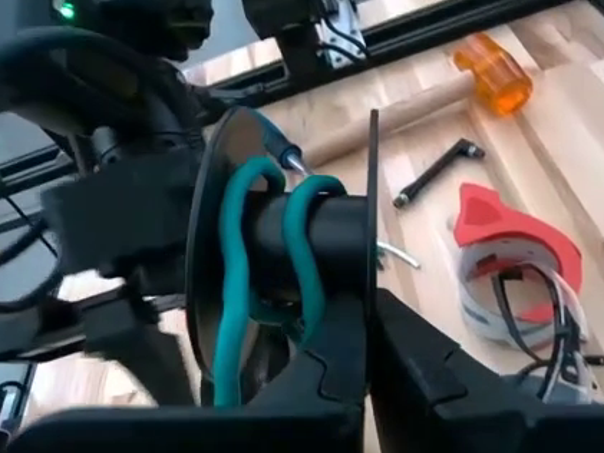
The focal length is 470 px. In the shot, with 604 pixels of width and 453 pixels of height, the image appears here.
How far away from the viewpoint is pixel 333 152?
1.785 ft

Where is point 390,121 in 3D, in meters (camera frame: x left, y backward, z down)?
(-0.101, -0.527, -0.119)

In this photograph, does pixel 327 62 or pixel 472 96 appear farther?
pixel 327 62

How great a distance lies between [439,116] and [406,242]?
17.9 cm

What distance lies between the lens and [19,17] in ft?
0.55

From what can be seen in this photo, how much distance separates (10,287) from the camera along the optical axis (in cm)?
187.3

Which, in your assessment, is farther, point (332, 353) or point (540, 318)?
point (540, 318)

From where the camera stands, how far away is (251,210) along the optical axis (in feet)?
0.40

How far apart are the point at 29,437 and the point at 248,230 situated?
87mm

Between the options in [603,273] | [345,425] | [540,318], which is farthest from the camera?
[603,273]

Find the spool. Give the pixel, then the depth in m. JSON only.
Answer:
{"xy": [367, 285], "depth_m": 0.096}

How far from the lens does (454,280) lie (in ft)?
1.34

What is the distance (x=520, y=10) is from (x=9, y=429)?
761 mm

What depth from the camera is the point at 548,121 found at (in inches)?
18.96

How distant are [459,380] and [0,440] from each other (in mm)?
527

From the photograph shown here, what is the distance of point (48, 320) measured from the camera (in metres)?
0.21

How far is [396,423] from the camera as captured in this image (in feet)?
0.24

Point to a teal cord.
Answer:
(233, 287)

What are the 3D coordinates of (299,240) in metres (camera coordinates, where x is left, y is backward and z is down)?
(0.001, -0.112, 0.003)
